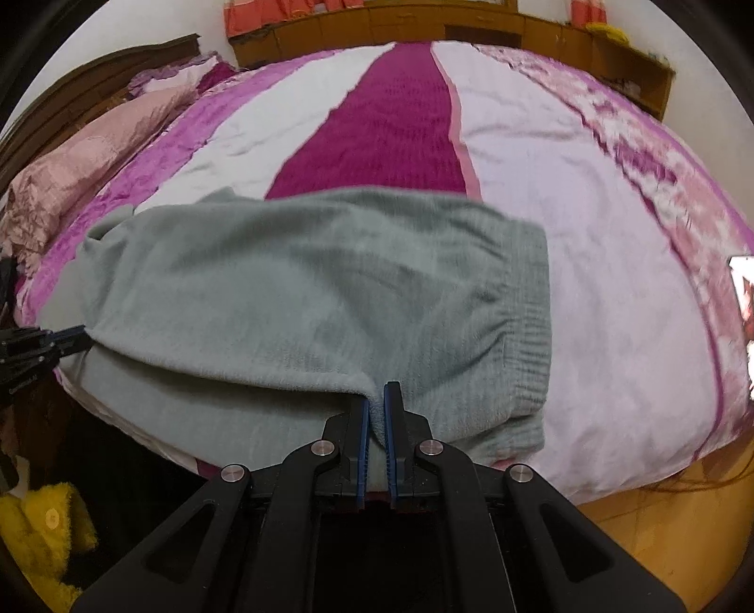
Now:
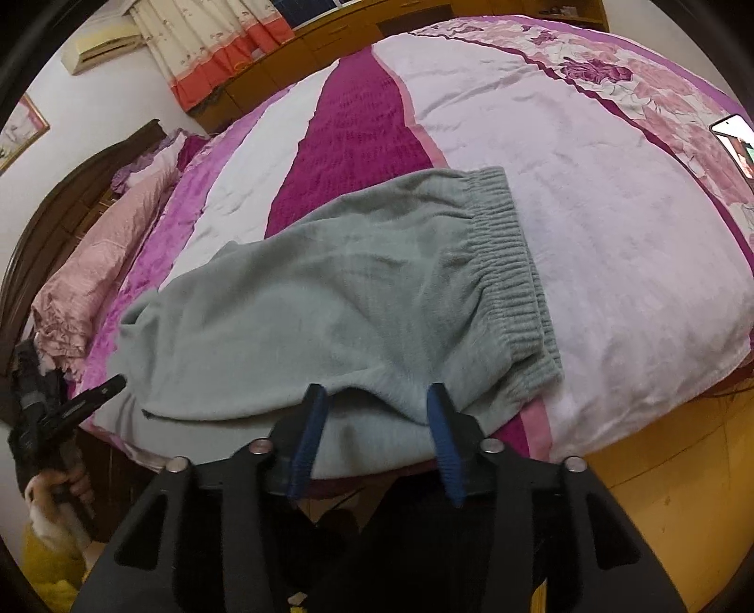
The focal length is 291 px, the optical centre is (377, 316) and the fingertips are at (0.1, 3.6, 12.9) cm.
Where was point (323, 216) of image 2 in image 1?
[340, 201]
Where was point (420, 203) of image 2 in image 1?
[450, 226]
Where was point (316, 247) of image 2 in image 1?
[326, 233]
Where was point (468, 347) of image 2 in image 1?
[470, 386]
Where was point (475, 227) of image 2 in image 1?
[510, 272]
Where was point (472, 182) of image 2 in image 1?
[514, 228]
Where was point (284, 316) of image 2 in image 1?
[268, 292]
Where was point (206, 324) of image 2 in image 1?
[177, 269]
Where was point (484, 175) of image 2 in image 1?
[526, 226]
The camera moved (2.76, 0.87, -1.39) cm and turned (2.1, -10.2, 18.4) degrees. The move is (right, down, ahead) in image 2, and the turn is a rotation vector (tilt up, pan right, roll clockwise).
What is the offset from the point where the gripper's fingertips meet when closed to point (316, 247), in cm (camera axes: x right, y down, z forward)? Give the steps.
Same point in image 1: (326, 233)
Lens distortion: small
Corrected for the turn = (326, 233) rotated by (-2.1, 10.2, -18.4) degrees = (357, 257)
Parallax in x = 357 - 316 = 41 px
Pixels from centre = 357 - 377 = -20 px
Depth = (focal length * move right - pixels from centre * move ahead) / parallax = (291 * 2.76 - (-20) * (-1.39)) / 41 = (803.16 - 27.8) / 41 = 775.36 / 41 = 18.9 cm
Right of the camera: about -4.1 cm
Down from the camera: about -4.6 cm
From the fingertips = (right, down, depth) - fingertips = (-4.1, -4.6, 18.9) - (0.1, 3.6, 12.9) = (-4.2, -8.2, 6.0) cm
Would closing now pinch that exact spot? no
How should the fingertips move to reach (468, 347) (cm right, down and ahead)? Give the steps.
Same point in image 1: (470, 386)
Lens distortion: small
Corrected for the turn = (470, 386) rotated by (-2.1, 10.2, -18.4) degrees = (553, 359)
Parallax in x = 553 - 468 = 85 px
Pixels from centre = 553 - 377 = 176 px
Depth = (focal length * move right - pixels from centre * move ahead) / parallax = (291 * 2.76 - 176 * (-1.39)) / 85 = (803.16 - (-244.64)) / 85 = 1047.8 / 85 = 12.3 cm
Right of the camera = (x - centre x) * depth / focal length = (468 - 377) * 12.3 / 291 = 3.8 cm
Down from the camera = (y - centre y) * depth / focal length = (347 - 316) * 12.3 / 291 = 1.3 cm
From the fingertips = (right, down, depth) - fingertips = (3.8, 1.3, 12.3) - (0.1, 3.6, 12.9) = (3.7, -2.3, -0.6) cm
Would closing now pinch that exact spot? no
